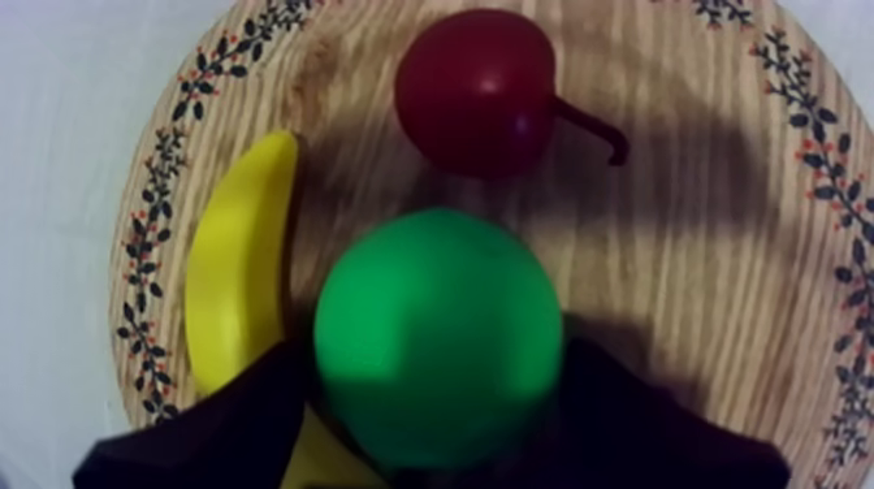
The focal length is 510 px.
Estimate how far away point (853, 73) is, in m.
0.14
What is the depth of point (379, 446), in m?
0.12
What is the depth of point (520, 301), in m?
0.12
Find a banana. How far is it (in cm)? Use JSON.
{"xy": [234, 273], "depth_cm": 15.0}
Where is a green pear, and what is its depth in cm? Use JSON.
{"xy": [436, 340], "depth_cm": 11.5}
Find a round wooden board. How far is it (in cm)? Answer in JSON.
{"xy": [728, 195], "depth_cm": 14.5}
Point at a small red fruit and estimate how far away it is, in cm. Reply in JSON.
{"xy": [475, 92], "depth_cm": 12.3}
